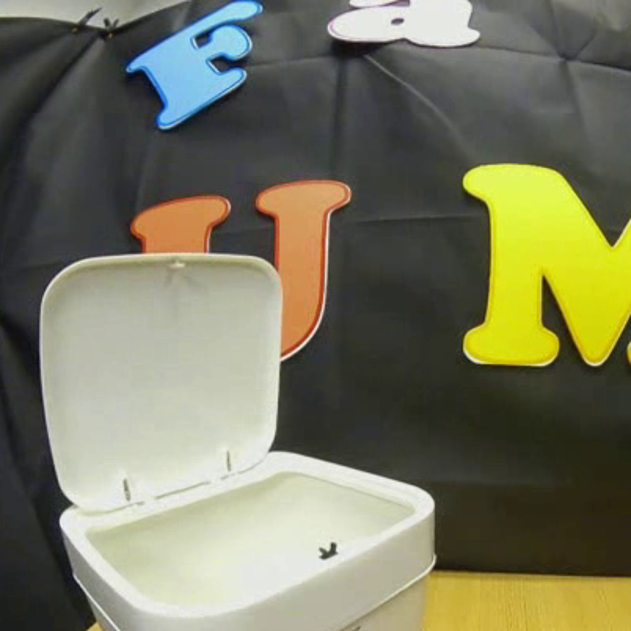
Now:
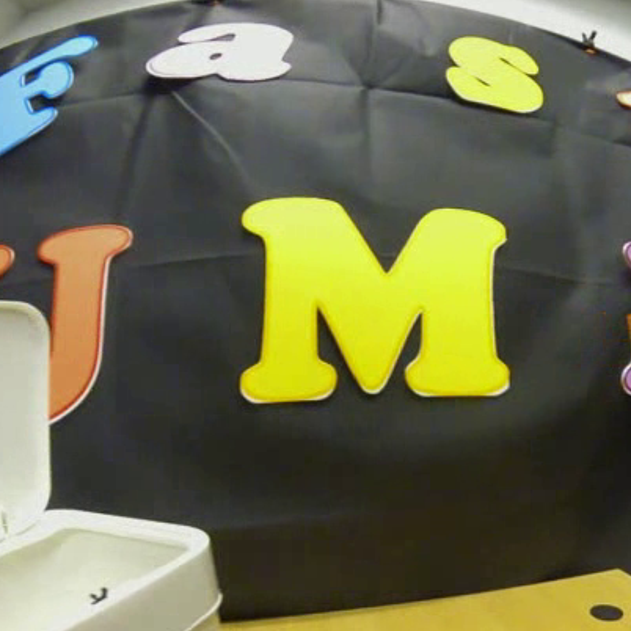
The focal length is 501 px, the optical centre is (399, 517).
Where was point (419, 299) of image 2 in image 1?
out of view
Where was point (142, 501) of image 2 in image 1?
[359, 448]
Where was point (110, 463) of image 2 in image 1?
[330, 409]
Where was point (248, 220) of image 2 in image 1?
[470, 183]
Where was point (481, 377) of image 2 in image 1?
out of view
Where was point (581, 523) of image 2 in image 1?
out of view
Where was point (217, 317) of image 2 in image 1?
[441, 276]
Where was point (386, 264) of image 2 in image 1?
[611, 238]
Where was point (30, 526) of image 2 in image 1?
[252, 466]
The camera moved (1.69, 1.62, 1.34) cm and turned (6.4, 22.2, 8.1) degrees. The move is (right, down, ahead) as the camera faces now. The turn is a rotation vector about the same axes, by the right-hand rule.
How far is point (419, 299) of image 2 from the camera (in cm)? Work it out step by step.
In image 1: out of view, so can't triangulate
Depth ≈ 57.3 cm
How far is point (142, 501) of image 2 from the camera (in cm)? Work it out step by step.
In image 1: (359, 448)
Lens distortion: too large to triangulate
Depth ≈ 54.2 cm
